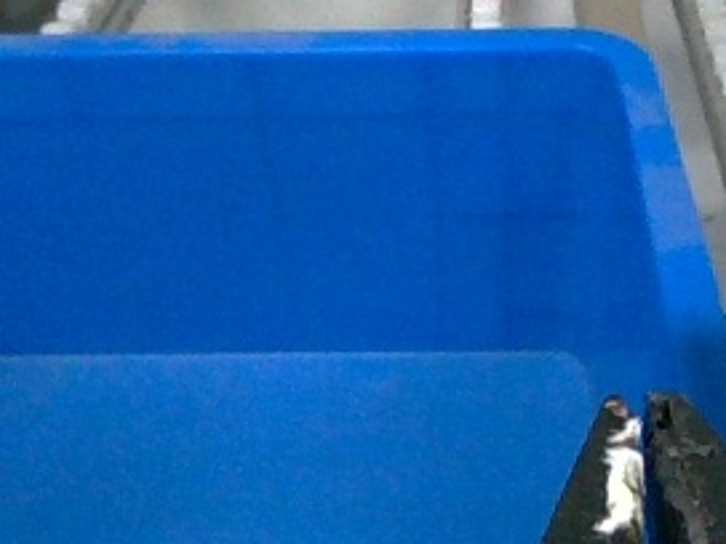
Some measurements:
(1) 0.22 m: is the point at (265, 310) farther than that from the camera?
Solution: Yes.
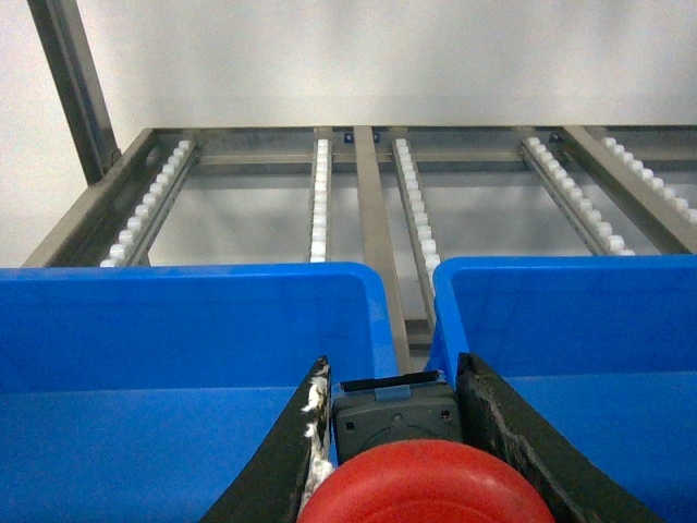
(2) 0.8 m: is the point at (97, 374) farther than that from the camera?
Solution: No.
